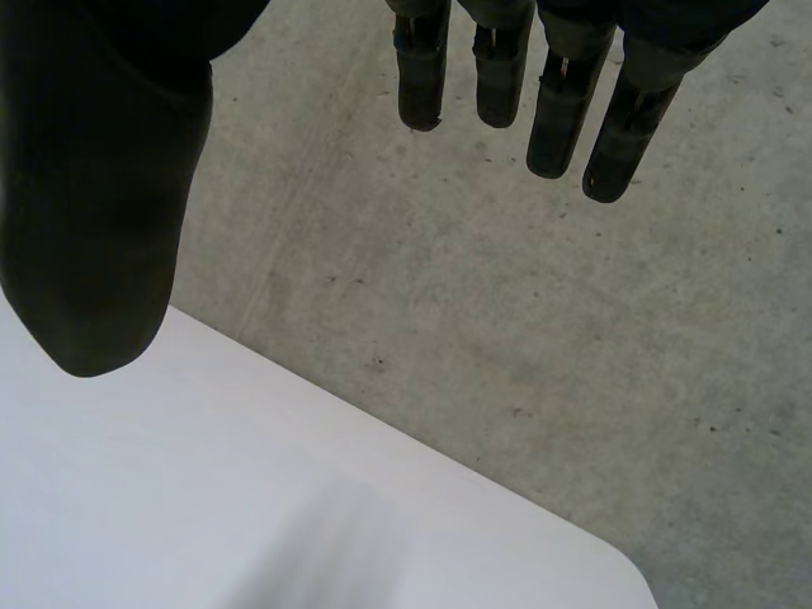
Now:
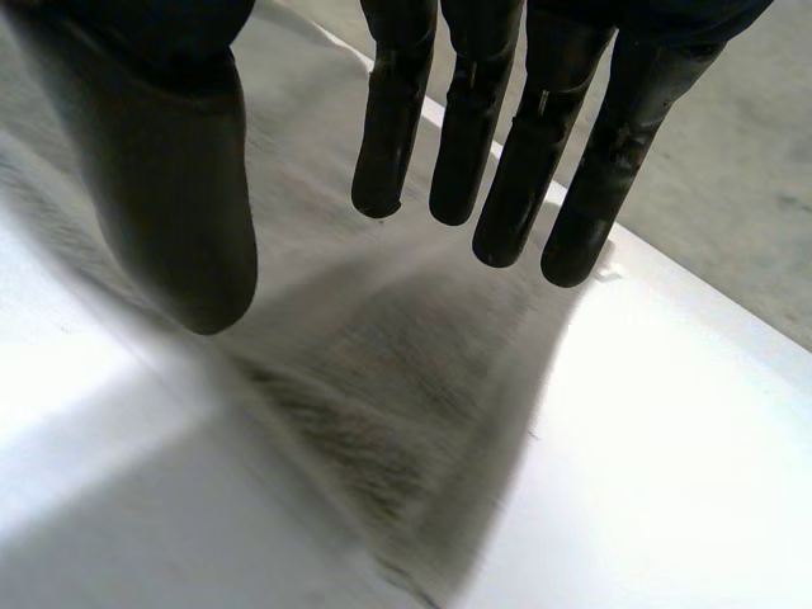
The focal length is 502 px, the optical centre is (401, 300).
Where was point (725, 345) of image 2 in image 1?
[490, 546]
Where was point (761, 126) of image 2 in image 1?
[489, 362]
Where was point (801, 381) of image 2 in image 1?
[546, 554]
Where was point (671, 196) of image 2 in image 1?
[442, 412]
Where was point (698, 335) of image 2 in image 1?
[469, 545]
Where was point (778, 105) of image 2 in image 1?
[495, 348]
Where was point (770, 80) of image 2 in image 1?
[487, 333]
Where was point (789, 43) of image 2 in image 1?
[492, 310]
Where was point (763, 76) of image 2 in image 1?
[482, 330]
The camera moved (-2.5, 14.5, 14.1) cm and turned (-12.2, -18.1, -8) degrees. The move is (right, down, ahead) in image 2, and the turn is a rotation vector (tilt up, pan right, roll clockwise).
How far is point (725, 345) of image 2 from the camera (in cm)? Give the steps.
Match in image 1: (490, 546)
Lens distortion: small
Corrected for the turn = (490, 546) rotated by (12.2, 18.1, 8) degrees = (624, 462)
Parallax in y = 462 - 345 = 117 px
Pixels from centre = 462 - 300 = 162 px
Depth = (focal length × move down - pixels from centre × move ahead) / parallax = (502 × 14.5 - 162 × 14.1) / 117 = (7279 - 2284.2) / 117 = 4994.8 / 117 = 42.7 cm
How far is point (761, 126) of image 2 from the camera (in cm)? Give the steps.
Match in image 1: (489, 362)
Lens distortion: small
Corrected for the turn = (489, 362) rotated by (12.2, 18.1, 8) degrees = (664, 280)
Parallax in y = 280 - 126 = 154 px
Pixels from centre = 280 - 300 = -20 px
Depth = (focal length × move down - pixels from centre × move ahead) / parallax = (502 × 14.5 - (-20) × 14.1) / 154 = (7279 - (-282)) / 154 = 7561 / 154 = 49.1 cm
